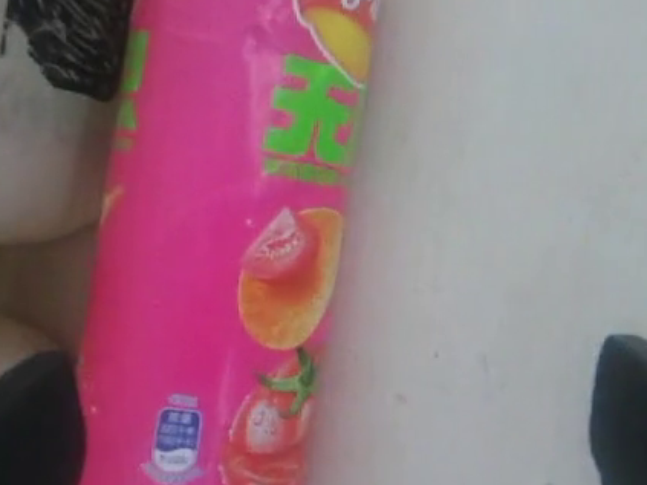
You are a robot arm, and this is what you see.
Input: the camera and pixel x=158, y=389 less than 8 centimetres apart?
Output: nope
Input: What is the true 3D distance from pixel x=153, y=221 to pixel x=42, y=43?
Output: about 6.0 centimetres
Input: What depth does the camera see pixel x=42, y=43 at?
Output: about 19.6 centimetres
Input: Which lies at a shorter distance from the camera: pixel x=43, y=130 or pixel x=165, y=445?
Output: pixel x=165, y=445
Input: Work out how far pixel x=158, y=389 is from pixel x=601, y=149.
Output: about 13.3 centimetres
